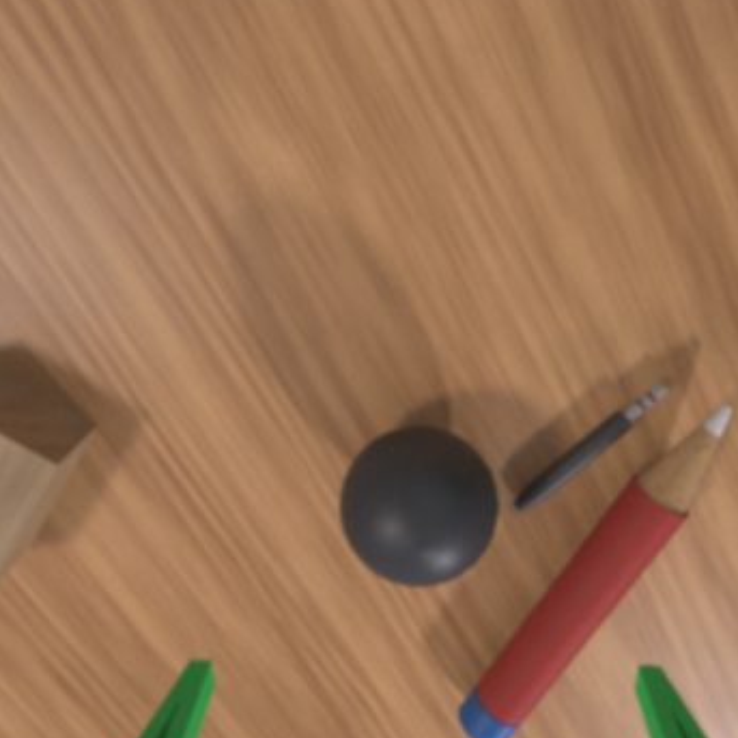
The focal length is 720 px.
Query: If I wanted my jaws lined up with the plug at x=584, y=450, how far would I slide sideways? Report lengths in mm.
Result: 45 to the right
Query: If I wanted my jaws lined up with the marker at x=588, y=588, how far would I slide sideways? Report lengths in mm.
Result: 48 to the right
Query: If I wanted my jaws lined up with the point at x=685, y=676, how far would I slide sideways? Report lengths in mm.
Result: 88 to the right
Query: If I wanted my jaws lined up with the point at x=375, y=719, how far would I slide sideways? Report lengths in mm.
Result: 16 to the left
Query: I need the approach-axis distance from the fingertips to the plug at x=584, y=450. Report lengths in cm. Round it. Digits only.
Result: 9
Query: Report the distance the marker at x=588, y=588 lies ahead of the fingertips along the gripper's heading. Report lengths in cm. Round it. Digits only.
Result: 8
